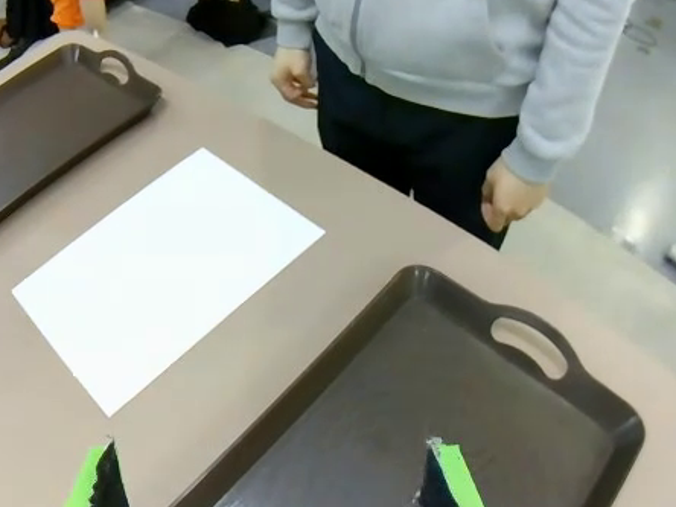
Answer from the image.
- the white sheet length estimate (metres): 0.29
- camera depth of the white sheet (metres): 0.57
